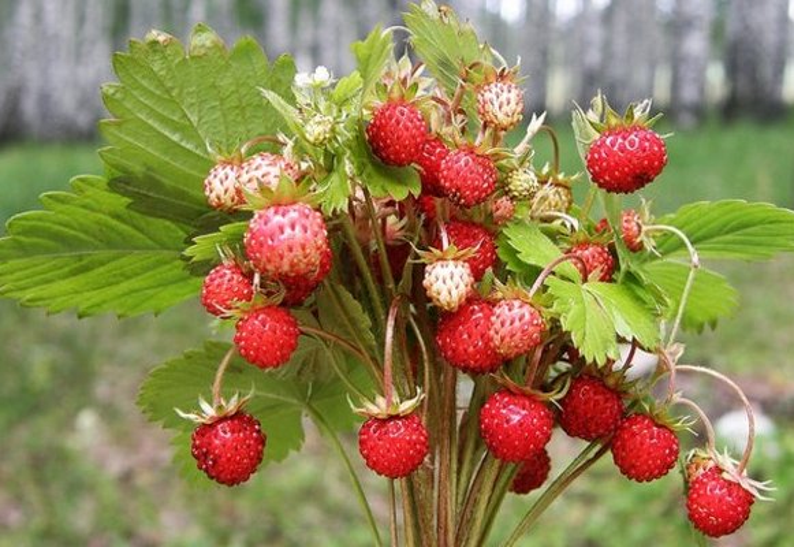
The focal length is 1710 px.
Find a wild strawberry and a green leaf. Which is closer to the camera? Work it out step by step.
Wild strawberry: at (286, 241), depth ≈ 27.6 cm
Green leaf: at (242, 379), depth ≈ 34.2 cm
Comparison: 27.6 < 34.2
Closer: wild strawberry
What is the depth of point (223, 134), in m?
0.32
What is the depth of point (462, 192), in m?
0.29
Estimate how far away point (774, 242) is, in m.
0.32
